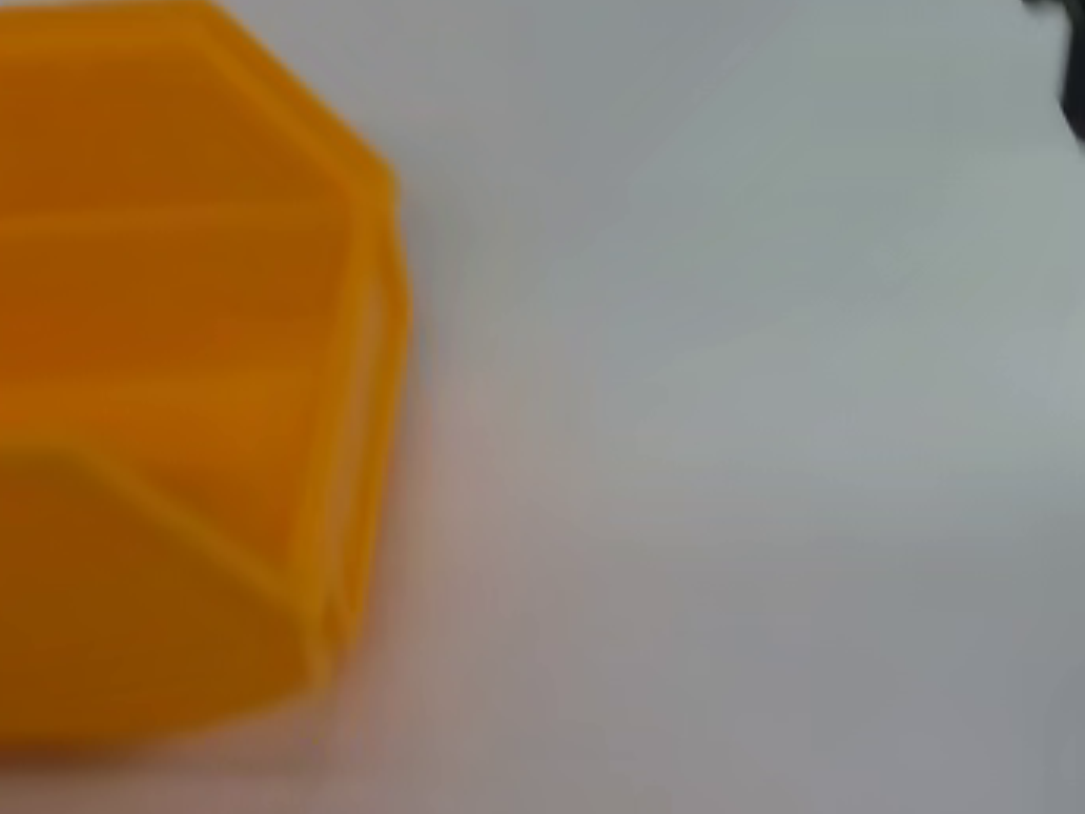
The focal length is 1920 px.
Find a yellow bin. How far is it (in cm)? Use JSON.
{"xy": [105, 307], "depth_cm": 50.7}
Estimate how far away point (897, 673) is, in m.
0.453
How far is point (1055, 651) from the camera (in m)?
0.455
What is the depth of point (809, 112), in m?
0.601
